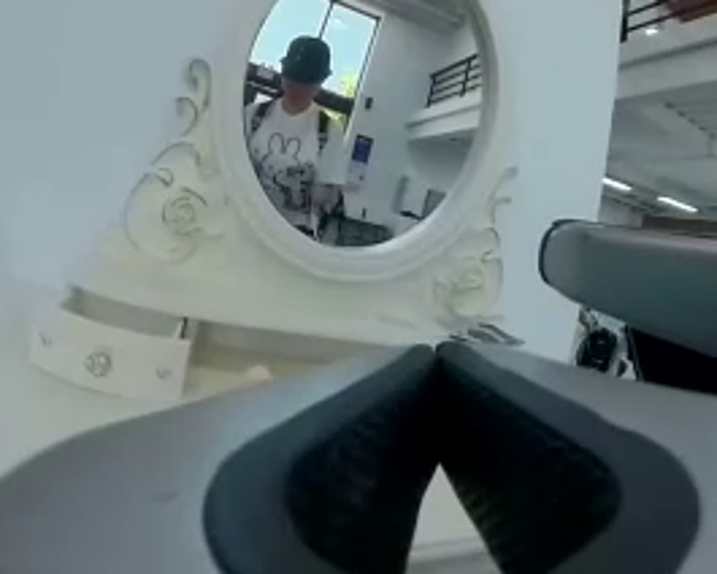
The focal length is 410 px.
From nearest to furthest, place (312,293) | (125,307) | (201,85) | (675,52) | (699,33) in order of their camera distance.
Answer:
(125,307) → (201,85) → (312,293) → (699,33) → (675,52)

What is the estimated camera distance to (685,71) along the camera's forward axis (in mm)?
2169

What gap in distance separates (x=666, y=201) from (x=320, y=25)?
6902mm

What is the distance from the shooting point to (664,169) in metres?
4.53

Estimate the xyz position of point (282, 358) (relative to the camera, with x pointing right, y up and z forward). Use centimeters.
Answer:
(-11.9, -11.5, 68.6)

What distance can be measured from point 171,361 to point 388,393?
0.42m

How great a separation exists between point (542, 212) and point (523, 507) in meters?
0.84

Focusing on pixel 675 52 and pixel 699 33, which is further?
pixel 675 52

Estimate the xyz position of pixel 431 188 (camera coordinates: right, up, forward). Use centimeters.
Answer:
(13.6, 18.2, 74.8)

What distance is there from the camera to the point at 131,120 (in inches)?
22.56

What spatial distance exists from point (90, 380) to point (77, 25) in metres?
0.52

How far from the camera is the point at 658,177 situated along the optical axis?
4873 mm

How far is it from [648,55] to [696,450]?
377.6cm

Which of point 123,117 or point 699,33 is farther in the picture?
point 699,33

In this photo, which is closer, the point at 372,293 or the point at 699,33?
the point at 372,293

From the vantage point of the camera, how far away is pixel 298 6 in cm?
57.9

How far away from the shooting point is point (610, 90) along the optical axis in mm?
846

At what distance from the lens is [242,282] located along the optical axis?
655 mm

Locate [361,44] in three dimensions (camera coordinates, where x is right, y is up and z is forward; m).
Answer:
(-0.008, 0.426, 0.641)

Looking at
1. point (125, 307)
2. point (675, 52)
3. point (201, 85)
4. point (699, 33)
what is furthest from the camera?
point (675, 52)

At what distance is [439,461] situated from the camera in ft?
0.39

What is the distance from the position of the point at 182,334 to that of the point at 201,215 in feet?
0.58

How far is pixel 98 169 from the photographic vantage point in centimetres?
58.2
